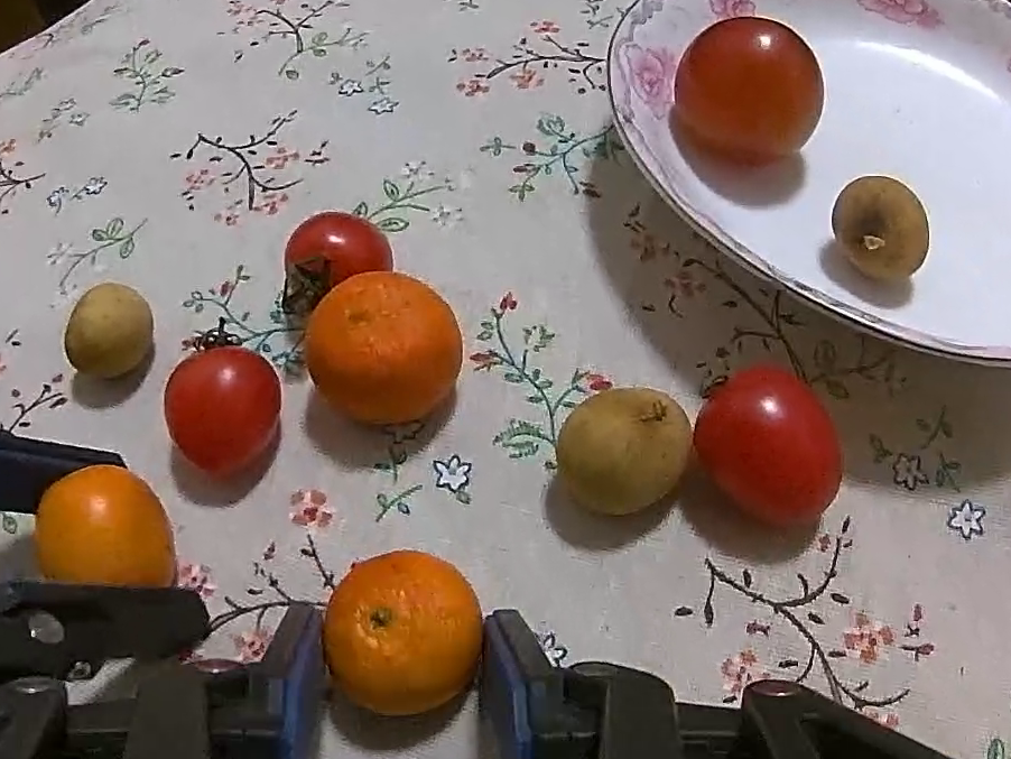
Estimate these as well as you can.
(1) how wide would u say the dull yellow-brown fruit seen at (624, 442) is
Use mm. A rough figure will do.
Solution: 28
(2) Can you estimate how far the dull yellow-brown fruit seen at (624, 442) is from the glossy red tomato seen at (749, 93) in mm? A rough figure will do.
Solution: 105
